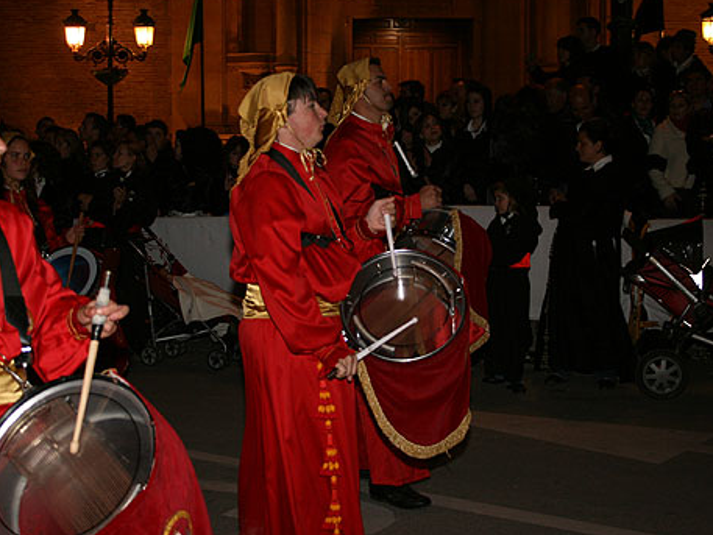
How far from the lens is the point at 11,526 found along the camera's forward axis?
3.09 metres

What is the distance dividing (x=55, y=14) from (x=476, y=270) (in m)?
20.4

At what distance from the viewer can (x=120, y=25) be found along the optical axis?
2514cm

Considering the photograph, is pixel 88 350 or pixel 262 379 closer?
pixel 88 350

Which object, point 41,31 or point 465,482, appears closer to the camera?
point 465,482

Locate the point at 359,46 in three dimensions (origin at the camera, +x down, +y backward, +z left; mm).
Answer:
(-5065, -25290, -72)

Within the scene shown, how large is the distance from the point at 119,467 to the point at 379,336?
176cm

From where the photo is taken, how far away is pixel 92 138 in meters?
12.9

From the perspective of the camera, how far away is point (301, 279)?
14.7ft

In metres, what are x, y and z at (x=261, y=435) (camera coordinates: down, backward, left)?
(0.72, -4.74, 0.41)

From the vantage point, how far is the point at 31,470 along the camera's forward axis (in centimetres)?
314

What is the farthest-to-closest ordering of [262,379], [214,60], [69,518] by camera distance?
1. [214,60]
2. [262,379]
3. [69,518]

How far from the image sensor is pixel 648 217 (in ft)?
35.8

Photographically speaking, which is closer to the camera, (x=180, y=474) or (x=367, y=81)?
(x=180, y=474)

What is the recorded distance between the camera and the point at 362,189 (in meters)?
6.79

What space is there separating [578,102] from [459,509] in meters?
5.32

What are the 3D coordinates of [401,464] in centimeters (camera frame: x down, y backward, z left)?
(114, -650, -26)

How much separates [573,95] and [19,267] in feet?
25.7

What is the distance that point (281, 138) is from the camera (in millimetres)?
4788

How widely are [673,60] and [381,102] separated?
26.7 feet

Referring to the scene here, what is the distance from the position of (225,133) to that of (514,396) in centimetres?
1610

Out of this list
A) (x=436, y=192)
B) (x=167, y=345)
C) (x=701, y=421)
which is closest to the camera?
(x=436, y=192)

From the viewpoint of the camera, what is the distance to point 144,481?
10.8 ft
